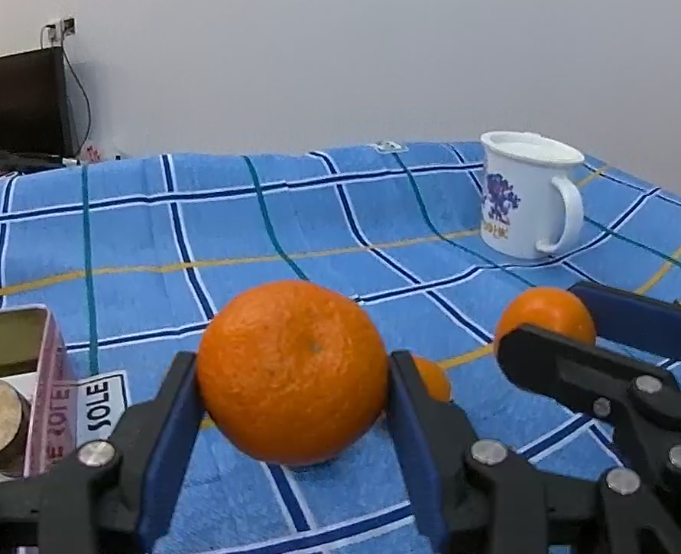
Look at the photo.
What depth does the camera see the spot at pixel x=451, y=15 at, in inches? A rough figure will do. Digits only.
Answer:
43
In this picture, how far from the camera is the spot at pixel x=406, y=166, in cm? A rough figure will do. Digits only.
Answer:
46
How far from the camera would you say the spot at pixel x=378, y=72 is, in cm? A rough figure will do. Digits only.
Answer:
123
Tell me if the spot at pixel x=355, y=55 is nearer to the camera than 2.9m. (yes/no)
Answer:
yes
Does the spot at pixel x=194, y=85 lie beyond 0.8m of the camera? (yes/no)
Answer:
yes
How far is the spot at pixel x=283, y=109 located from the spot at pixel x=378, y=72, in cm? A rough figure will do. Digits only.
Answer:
32
